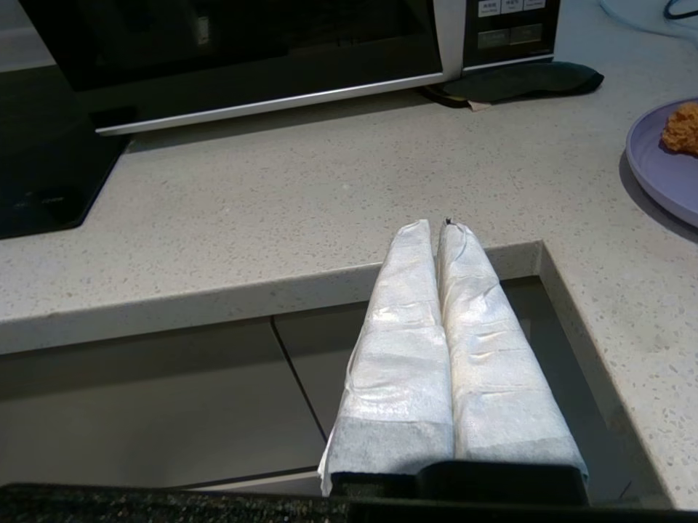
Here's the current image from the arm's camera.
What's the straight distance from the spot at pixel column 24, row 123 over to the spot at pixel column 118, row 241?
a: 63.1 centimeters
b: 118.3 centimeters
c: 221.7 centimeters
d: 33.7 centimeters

d

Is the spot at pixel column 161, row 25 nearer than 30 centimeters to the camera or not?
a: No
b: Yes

a

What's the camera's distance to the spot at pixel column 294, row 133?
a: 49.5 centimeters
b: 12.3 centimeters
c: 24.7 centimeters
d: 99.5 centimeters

a

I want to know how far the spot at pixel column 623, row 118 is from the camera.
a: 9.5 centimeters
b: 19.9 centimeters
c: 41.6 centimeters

c

